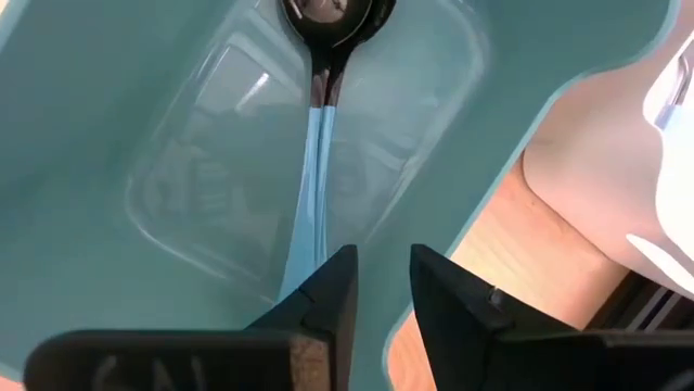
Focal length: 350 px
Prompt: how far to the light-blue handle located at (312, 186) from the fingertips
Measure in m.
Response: 0.069 m

